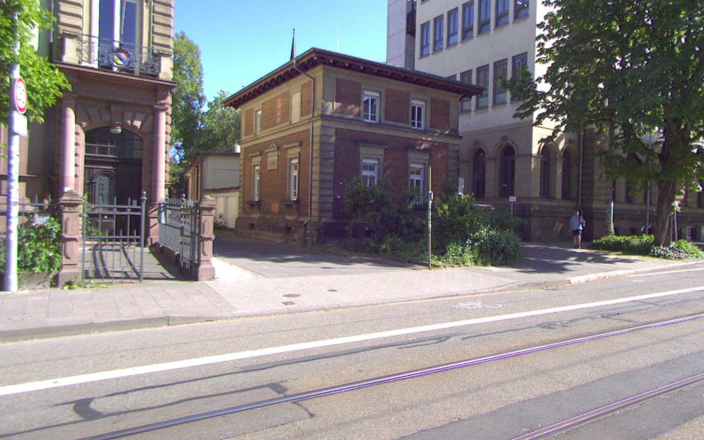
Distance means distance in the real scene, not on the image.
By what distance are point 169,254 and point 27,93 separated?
503 cm

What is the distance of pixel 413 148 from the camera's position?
70.5 ft

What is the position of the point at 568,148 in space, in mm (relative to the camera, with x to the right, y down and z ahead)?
(13008, -4106, 28320)

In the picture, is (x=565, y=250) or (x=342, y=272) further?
(x=565, y=250)

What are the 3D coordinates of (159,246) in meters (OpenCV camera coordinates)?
(-5.48, 0.73, 13.48)

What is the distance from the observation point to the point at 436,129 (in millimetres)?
22102

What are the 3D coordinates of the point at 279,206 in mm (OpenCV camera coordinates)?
(-3422, -599, 22073)

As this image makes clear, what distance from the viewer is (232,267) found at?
11.2 metres

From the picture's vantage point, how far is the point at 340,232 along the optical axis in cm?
1937

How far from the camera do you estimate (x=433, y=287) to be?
10.6m

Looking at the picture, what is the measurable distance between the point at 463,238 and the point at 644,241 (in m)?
11.2

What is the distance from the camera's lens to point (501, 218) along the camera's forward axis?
17460 millimetres

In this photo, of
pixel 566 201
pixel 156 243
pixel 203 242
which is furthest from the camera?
pixel 566 201

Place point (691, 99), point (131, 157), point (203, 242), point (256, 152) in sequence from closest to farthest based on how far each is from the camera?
point (203, 242), point (131, 157), point (691, 99), point (256, 152)

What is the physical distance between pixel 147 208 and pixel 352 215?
23.1 ft

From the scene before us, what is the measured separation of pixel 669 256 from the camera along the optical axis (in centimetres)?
1941

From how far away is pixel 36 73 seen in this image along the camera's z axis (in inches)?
346

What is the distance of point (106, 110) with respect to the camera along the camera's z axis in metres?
14.0

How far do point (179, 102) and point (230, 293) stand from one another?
2864 cm

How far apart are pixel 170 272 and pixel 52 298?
9.85 feet

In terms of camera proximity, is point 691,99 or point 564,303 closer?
point 564,303

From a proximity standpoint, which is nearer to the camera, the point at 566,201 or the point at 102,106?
the point at 102,106

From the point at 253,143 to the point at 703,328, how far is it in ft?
70.7
